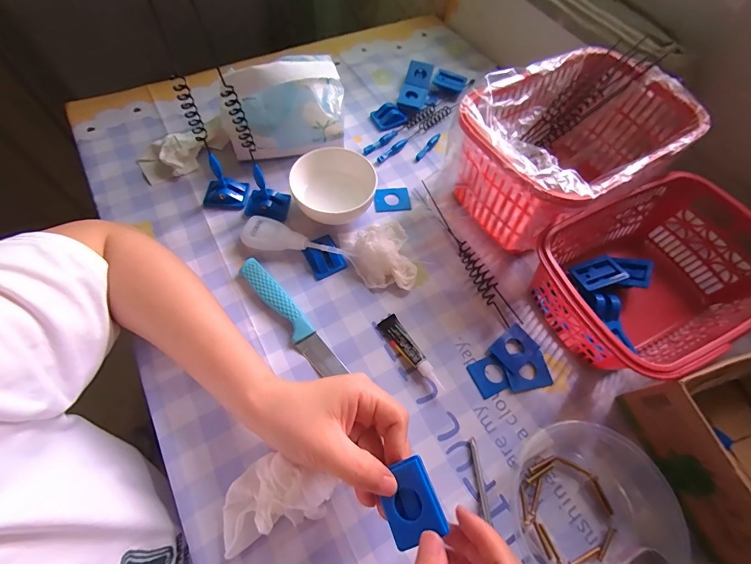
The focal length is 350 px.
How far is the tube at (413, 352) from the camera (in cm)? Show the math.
Endpoints: (386, 317), (439, 390)
Physical size ≈ 8.3 cm
Size in pixels = √((439 - 386)² + (390 - 317)²) = 90 px
Distance from the camera = focal length · physical size / size in pixels = 350 · 8.3 / 90 = 32.3 cm
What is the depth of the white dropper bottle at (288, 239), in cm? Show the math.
Endpoints: (243, 229), (350, 255)
Physical size ≈ 11.3 cm
Size in pixels = √((350 - 243)² + (255 - 229)²) = 110 px
Distance from the camera = focal length · physical size / size in pixels = 350 · 11.3 / 110 = 36.0 cm
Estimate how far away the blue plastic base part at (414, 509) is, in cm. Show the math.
Endpoints: (410, 456), (441, 537)
Physical size ≈ 5.4 cm
Size in pixels = √((441 - 410)² + (537 - 456)²) = 87 px
Distance from the camera = focal length · physical size / size in pixels = 350 · 5.4 / 87 = 21.7 cm
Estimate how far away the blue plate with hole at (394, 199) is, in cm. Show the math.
Endpoints: (373, 201), (410, 198)
Physical size ≈ 4.2 cm
Size in pixels = √((410 - 373)² + (201 - 198)²) = 37 px
Distance from the camera = focal length · physical size / size in pixels = 350 · 4.2 / 37 = 39.7 cm
